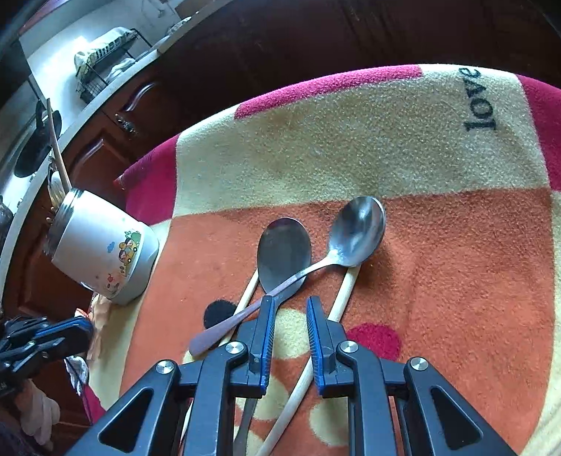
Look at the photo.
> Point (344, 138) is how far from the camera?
Approximately 5.7 in.
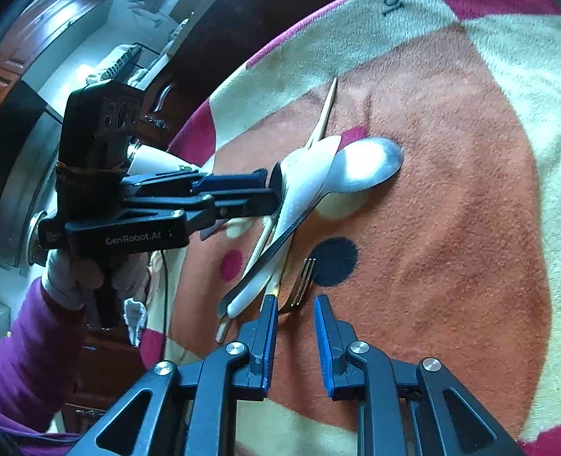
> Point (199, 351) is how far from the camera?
Approximately 7.6 in.
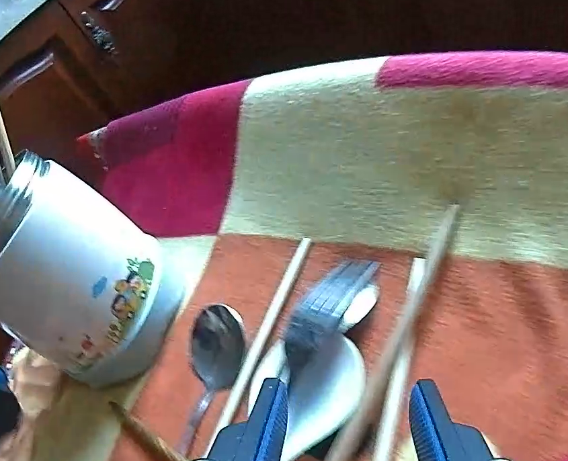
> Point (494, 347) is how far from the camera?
Approximately 5.7 in.
